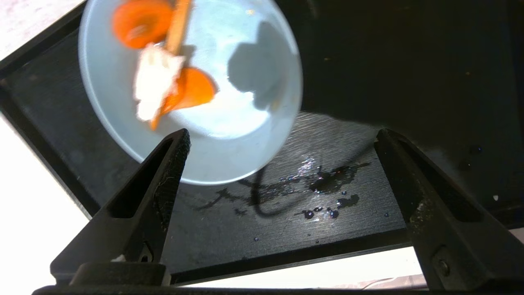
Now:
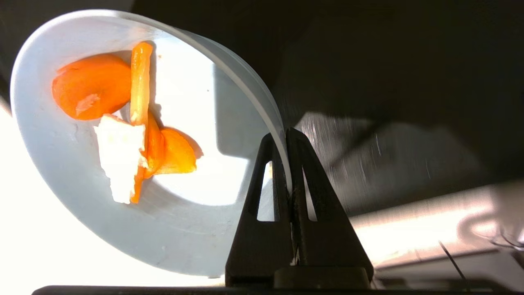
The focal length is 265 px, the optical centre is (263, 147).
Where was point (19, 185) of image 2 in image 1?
[19, 205]
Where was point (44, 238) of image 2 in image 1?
[38, 254]
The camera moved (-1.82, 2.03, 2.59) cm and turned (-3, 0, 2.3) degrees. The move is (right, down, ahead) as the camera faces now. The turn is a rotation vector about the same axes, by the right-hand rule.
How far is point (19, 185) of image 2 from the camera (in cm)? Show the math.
Same point in image 1: (19, 205)
Lens distortion: small
Corrected for the turn = (19, 205) rotated by (3, 0, -2.3) degrees = (24, 200)
Shift in y = 200 − 185 = 15 px
Pixels from centre = 200 − 147 = 53 px
Depth = (focal length × move down − pixels from centre × move ahead) / shift = (265 × 2.03 − 53 × 2.59) / 15 = (537.95 − 137.27) / 15 = 400.68 / 15 = 26.7 cm
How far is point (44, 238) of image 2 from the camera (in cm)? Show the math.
Same point in image 1: (38, 254)
Lens distortion: small
Corrected for the turn = (38, 254) rotated by (3, 0, -2.3) degrees = (47, 247)
Shift in y = 247 − 238 = 9 px, too small to triangulate
Depth by eye ≈ 29.3 cm
